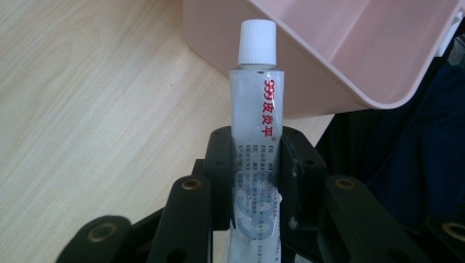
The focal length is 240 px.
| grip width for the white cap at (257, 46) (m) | 0.014 |
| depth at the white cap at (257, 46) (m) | 0.088 |
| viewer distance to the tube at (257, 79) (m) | 0.088 |
